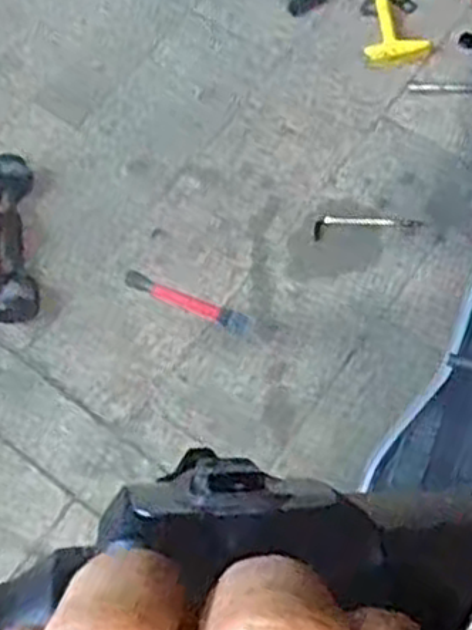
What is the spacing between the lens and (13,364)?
140.1 cm

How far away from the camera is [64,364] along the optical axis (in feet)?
4.57

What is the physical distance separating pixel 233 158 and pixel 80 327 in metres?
0.33

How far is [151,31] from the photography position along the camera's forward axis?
62.34 inches

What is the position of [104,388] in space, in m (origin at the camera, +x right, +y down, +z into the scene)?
(-0.176, 0.100, 1.376)

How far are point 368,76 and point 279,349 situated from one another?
0.44 m

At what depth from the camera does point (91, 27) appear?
5.197 ft

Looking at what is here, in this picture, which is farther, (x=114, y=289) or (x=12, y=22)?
(x=12, y=22)

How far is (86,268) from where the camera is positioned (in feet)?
4.65

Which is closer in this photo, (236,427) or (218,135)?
(236,427)

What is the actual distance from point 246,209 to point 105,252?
208 mm

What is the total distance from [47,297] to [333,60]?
545 millimetres

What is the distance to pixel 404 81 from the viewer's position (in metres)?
1.47

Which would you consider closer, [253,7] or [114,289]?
[114,289]

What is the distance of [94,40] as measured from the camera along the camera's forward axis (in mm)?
1577

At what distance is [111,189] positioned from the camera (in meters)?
1.48

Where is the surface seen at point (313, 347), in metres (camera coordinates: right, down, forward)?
(0.104, 0.044, 1.343)

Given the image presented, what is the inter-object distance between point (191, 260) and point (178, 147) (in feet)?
0.62

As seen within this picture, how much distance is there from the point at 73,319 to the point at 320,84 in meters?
0.50

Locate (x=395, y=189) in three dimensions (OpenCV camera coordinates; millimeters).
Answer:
(229, -179, 1415)

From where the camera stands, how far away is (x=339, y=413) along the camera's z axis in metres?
1.32
